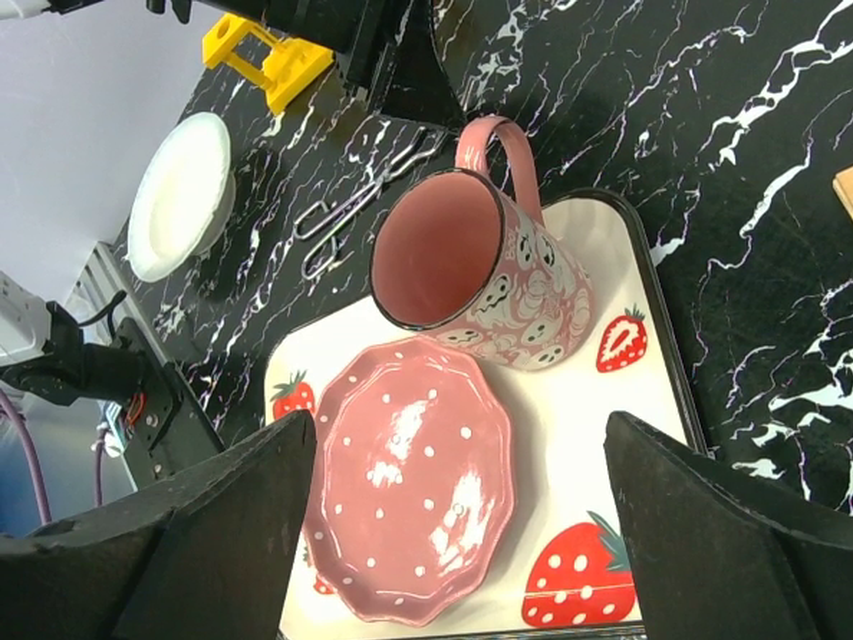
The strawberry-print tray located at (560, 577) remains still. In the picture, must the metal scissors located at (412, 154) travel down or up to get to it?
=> Down
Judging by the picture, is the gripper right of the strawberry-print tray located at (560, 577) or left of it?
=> Left
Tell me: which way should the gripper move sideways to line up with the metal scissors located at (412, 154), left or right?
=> Left
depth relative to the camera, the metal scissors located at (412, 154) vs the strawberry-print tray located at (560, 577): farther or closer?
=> Farther
